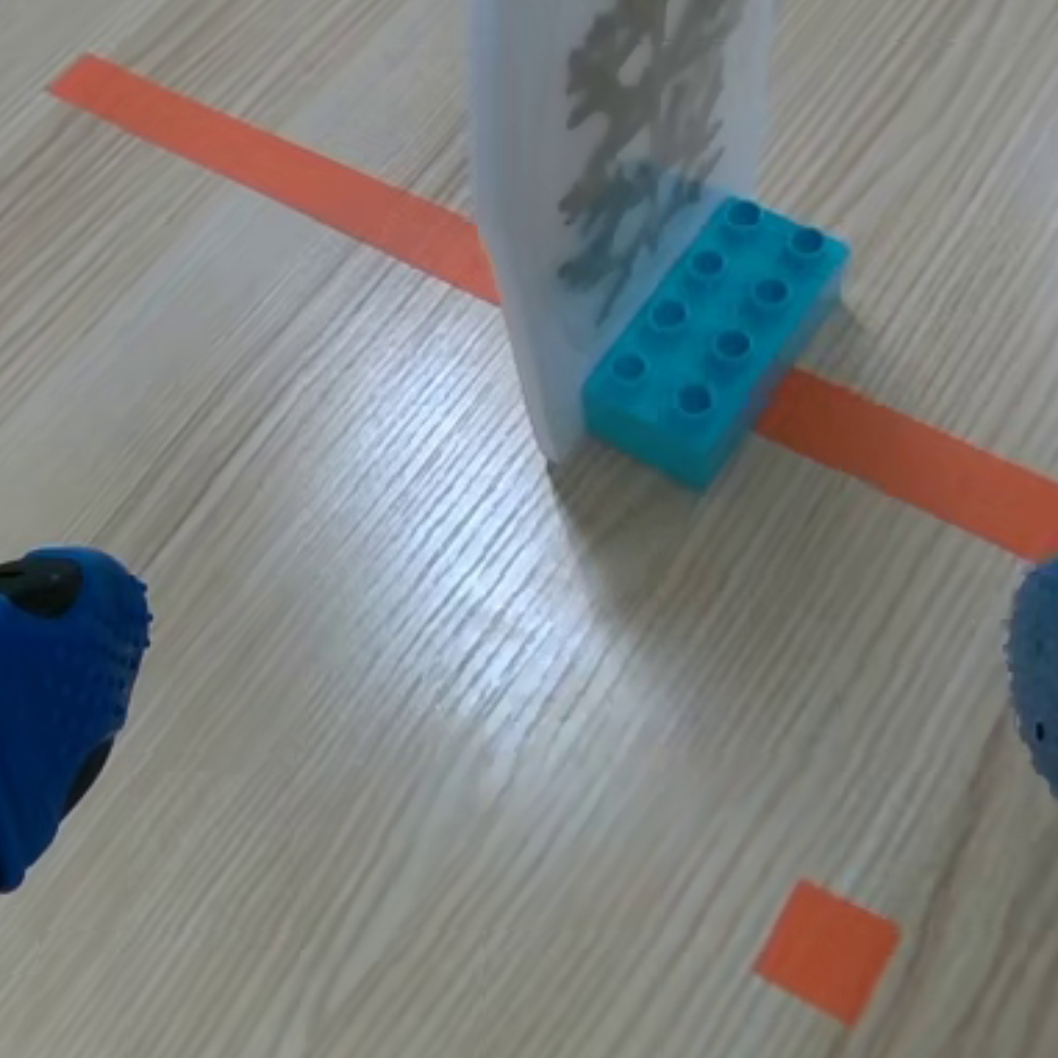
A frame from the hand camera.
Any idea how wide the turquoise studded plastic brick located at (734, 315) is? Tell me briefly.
Just about 34 mm.
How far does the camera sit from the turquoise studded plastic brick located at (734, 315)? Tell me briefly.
It's roughly 244 mm from the lens.
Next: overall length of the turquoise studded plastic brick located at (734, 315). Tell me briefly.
Roughly 66 mm.
